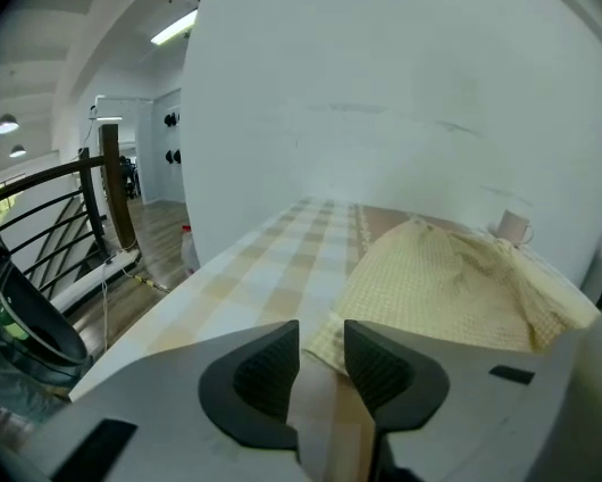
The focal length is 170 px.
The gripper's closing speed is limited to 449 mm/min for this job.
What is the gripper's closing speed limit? The closing speed limit is 449 mm/min.
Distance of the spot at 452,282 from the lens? 16.6 centimeters
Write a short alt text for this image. A gripper with dark fingertips reaches toward a pale yellow cloth on a table against a white wall.
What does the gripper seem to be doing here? It seems to be handling or about to pick up a piece of fabric on a table.
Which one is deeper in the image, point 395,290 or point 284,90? Point 284,90
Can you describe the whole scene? A gripper with two dark fingertips is held over a table with a checked covering, where a rumpled pale yellow cloth lies near a light-colored cup. A white wall stands behind the table. On the left there is a dark railing, a wooden-looking floor and a passage leading to another room.
